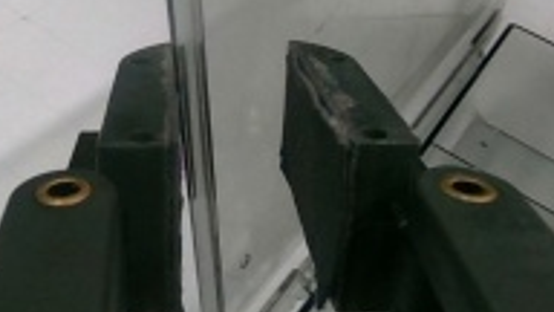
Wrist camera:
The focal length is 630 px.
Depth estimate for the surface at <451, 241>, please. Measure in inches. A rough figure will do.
3
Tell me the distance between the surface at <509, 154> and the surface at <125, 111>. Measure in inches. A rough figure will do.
8
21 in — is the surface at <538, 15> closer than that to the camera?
yes
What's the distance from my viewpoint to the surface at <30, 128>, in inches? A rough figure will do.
8
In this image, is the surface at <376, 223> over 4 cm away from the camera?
yes
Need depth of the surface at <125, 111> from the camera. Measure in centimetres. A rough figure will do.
8
